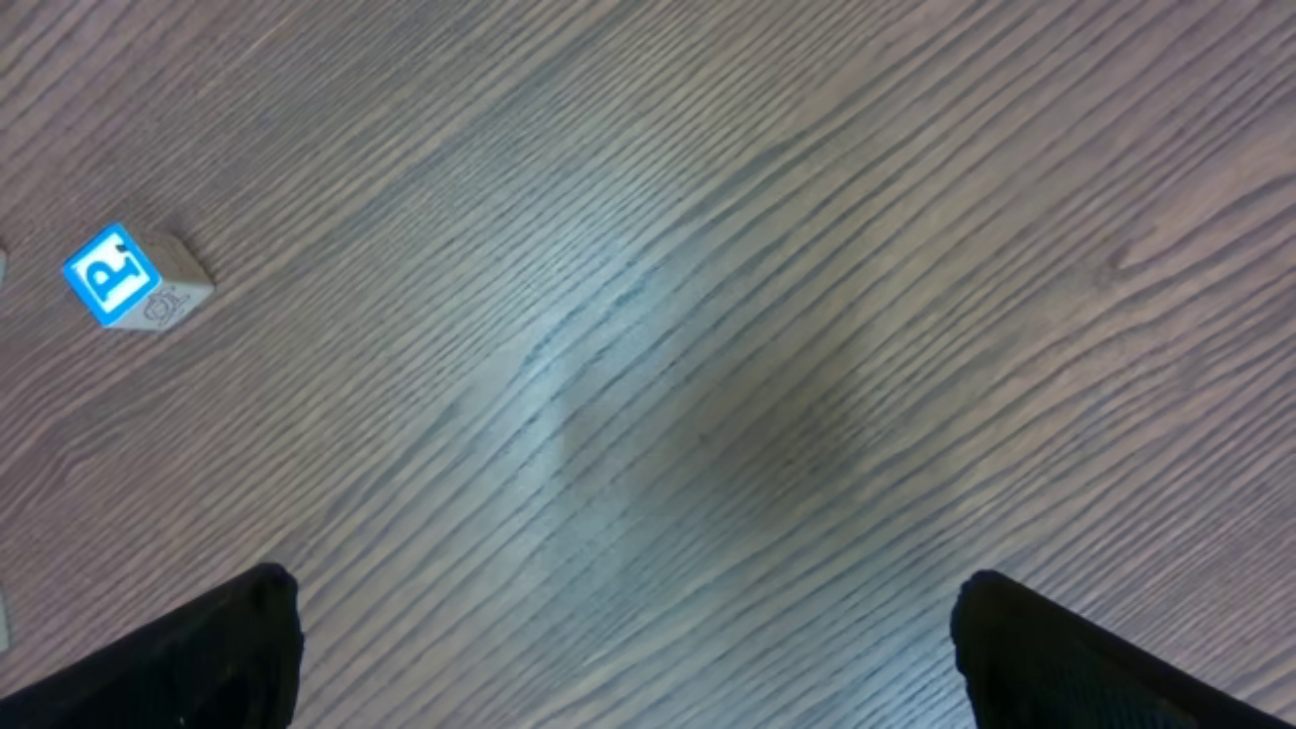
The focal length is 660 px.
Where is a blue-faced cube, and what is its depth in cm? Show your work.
Position in the image: (136, 280)
Opposite edges: (93, 314), (181, 243)
Span in pixels = sqrt((181 - 93)^2 + (314 - 243)^2) = 113 px
Actual span ≈ 4.2 cm
Depth = focal length * actual span / span in pixels = 660 * 4.2 / 113 = 24.5 cm
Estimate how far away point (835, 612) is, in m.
0.266
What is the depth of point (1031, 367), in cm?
26.0
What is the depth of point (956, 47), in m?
0.259
